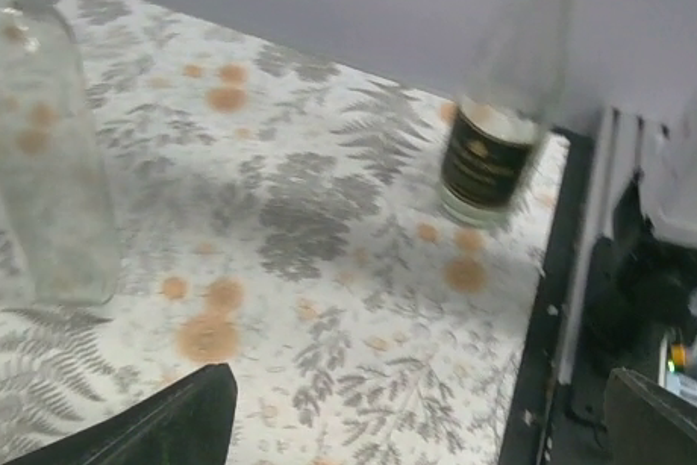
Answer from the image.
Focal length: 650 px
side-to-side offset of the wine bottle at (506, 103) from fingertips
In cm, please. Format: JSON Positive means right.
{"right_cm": 5.9}
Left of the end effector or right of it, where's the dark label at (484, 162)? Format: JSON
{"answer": "right"}
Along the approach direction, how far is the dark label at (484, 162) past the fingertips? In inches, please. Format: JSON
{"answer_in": 13.9}
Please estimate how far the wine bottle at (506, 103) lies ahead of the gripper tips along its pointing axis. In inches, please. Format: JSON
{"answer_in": 14.1}
